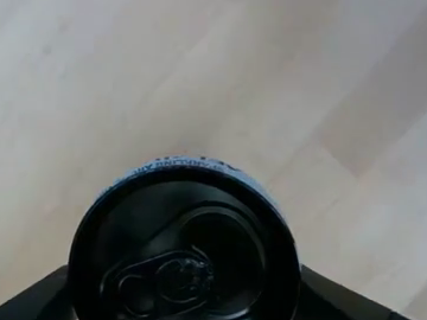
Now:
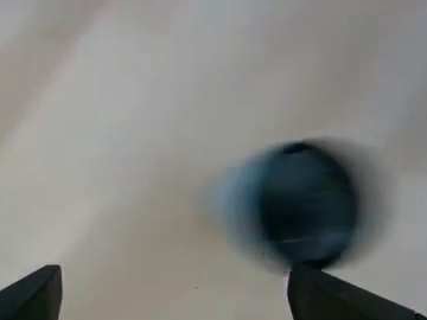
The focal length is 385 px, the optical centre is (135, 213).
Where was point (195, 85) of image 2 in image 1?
[123, 43]
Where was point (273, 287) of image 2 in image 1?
hidden
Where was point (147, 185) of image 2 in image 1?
[57, 166]
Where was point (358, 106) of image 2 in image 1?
[320, 88]
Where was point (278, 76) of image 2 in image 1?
[228, 41]
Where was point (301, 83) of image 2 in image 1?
[256, 53]
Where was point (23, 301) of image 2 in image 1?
on the gripper
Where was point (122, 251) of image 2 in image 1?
[23, 246]
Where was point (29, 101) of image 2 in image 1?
out of view
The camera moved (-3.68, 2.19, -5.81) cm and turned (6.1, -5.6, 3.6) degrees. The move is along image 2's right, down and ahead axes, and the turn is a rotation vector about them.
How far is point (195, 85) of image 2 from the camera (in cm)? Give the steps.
In image 1: (123, 43)
Lens distortion: small
With the camera's turn undone = (123, 43) rotated by (-6.1, 5.6, -3.6) degrees = (151, 90)
Parallax in x = 151 − 195 = -44 px
Pixels from centre = 151 − 135 = 16 px
Depth = (focal length × move right − pixels from centre × move ahead) / parallax = (385 × (-3.68) − 16 × (-5.81)) / (-44) = (-1416.8 − (-92.96)) / (-44) = -1323.84 / (-44) = 30.1 cm
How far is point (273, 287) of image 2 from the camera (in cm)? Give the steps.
In image 1: hidden, so can't triangulate
Depth ≈ 31.5 cm
